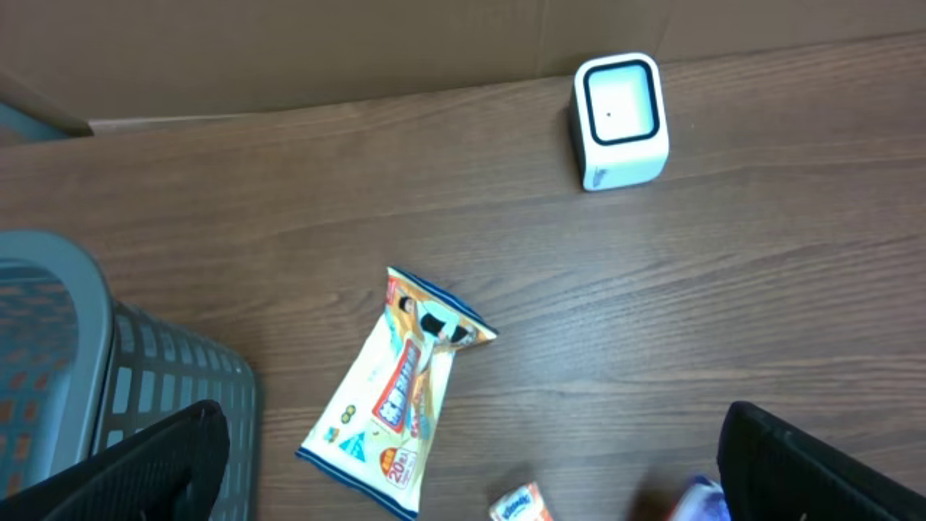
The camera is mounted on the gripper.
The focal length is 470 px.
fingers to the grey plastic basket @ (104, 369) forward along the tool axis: 5.0 in.
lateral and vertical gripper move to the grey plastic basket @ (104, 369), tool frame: 7.6 in to the left, 3.5 in down.
